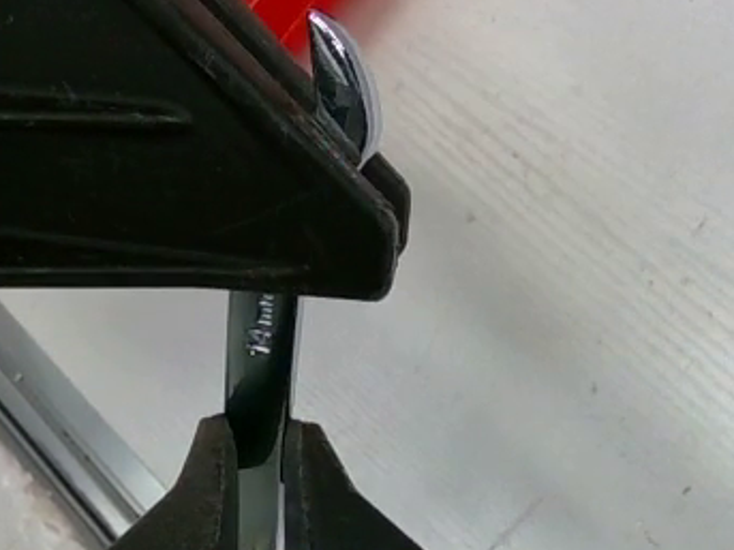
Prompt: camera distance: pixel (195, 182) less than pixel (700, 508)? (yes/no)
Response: yes

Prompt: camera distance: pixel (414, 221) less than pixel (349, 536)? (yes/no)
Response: no

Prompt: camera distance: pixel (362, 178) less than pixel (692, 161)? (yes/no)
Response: yes

